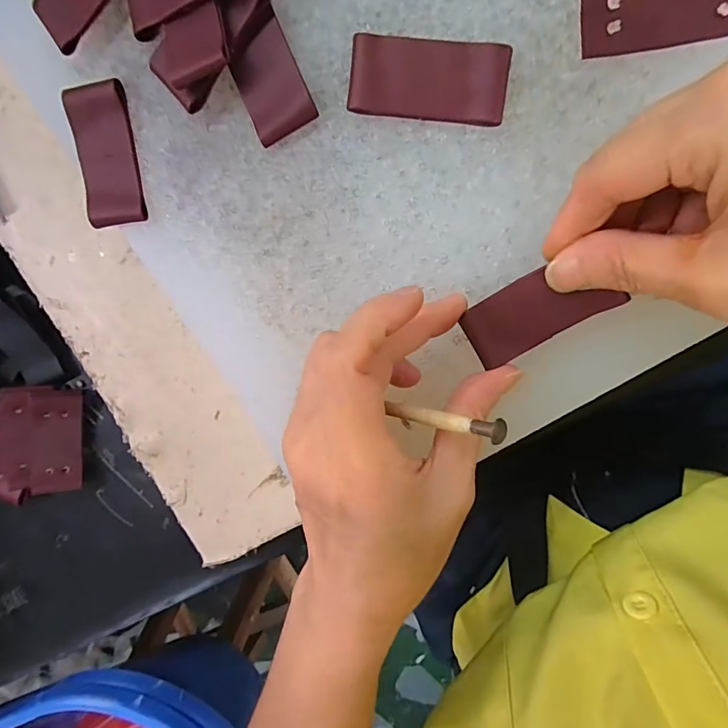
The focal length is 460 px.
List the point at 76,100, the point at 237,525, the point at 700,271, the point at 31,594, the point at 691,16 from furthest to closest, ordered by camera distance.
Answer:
the point at 31,594, the point at 237,525, the point at 76,100, the point at 691,16, the point at 700,271

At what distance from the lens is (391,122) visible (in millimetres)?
192

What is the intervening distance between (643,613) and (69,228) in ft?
1.086

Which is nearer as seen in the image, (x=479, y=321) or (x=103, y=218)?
(x=479, y=321)

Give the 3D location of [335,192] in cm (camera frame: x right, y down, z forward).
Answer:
(-1.2, -7.4, 20.0)

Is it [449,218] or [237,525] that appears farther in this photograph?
[237,525]

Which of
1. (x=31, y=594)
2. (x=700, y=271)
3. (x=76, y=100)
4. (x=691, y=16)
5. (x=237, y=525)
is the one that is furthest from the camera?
(x=31, y=594)

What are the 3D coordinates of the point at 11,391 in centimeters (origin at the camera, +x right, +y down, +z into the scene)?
(-20.7, 1.6, 27.3)

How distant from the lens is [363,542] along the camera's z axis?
0.157m

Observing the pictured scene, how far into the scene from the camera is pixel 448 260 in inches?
7.76

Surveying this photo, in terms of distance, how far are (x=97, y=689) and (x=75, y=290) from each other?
31.7 centimetres

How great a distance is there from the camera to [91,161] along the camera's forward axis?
214 mm

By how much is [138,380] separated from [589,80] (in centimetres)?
25.3

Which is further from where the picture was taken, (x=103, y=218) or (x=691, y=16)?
(x=103, y=218)

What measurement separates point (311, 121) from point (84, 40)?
11.2 centimetres

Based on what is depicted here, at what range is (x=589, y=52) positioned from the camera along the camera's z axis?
17.3 cm

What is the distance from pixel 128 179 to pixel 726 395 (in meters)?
0.367

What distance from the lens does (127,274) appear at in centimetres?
24.6

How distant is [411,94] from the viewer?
0.183m

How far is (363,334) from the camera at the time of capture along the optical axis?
0.141 metres

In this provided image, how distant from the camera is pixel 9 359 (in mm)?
288

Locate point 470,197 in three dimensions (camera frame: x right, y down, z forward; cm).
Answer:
(4.4, -6.9, 19.1)

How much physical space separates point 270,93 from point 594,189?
0.135m
